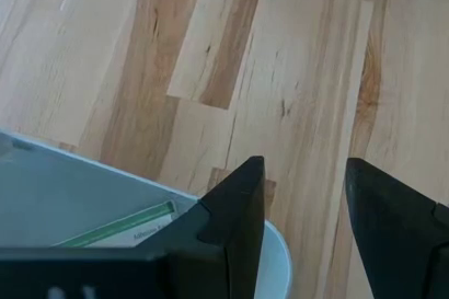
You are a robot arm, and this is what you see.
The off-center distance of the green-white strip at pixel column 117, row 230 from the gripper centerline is 0.11 metres left.
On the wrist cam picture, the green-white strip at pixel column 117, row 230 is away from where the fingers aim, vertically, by 0.08 metres down.
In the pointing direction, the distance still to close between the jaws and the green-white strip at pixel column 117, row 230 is 0.08 metres.
